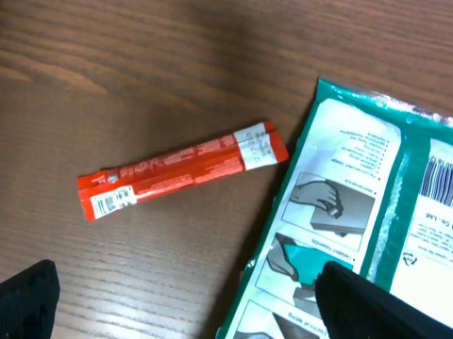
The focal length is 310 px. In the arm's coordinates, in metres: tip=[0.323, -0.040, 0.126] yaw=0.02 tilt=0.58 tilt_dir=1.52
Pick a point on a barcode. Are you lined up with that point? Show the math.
Barcode: pixel (450, 183)
Spot straight below the gripper: (174, 236)
Gap right in the image: about 0.184 m
Gap up in the image: about 0.039 m
Image right, in the arm's axes = (cos(yaw), sin(yaw)) = (cos(0.02), sin(0.02)) = (1.000, 0.020)
Image up, in the arm's axes = (-sin(yaw), cos(yaw)) = (-0.020, 1.000)
Move = gap right * image right + gap up * image up = 0.184 * (1.000, 0.020) + 0.039 * (-0.020, 1.000) = (0.183, 0.043) m
Goal = tip + move = (0.323, -0.040) + (0.183, 0.043) = (0.506, 0.003) m
Length of the move = sqrt(0.183^2 + 0.043^2) = 0.188 m
Lined up (within 0.02 m)? 0.188 >= 0.02, so no
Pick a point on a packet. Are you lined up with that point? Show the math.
Packet: pixel (117, 187)
Spot straight below the gripper: (174, 236)
Gap right in the image: about -0.042 m
Gap up in the image: about 0.035 m
Image right, in the arm's axes = (cos(yaw), sin(yaw)) = (cos(0.02), sin(0.02)) = (1.000, 0.020)
Image up, in the arm's axes = (-sin(yaw), cos(yaw)) = (-0.020, 1.000)
Move = gap right * image right + gap up * image up = -0.042 * (1.000, 0.020) + 0.035 * (-0.020, 1.000) = (-0.043, 0.034) m
Goal = tip + move = (0.323, -0.040) + (-0.043, 0.034) = (0.280, -0.006) m
Length of the move = sqrt((-0.043)^2 + 0.034^2) = 0.055 m
Lined up (within 0.02 m)? 0.055 >= 0.02, so no
